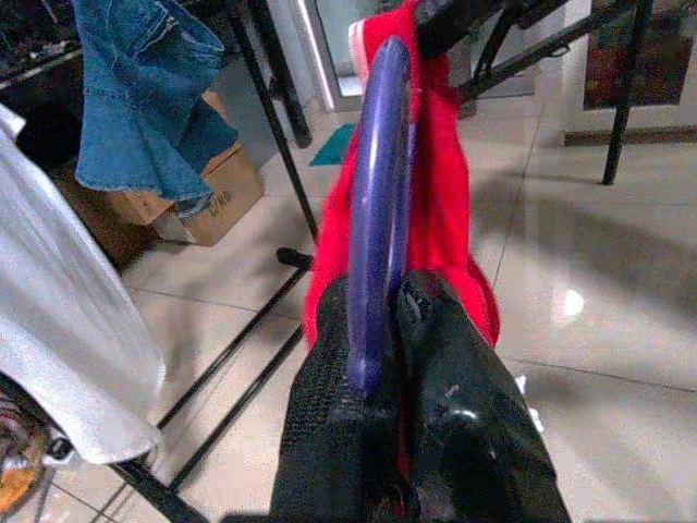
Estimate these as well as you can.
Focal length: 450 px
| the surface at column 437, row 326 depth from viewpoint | 6.9 cm |
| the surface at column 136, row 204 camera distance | 136.0 cm |
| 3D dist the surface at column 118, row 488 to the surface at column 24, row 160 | 64.7 cm |
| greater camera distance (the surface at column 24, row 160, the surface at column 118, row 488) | the surface at column 118, row 488 |
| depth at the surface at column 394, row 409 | 6.1 cm |
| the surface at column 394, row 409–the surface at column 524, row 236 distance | 114.4 cm |
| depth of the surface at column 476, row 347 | 6.5 cm |
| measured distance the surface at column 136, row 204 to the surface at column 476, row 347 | 147.7 cm |
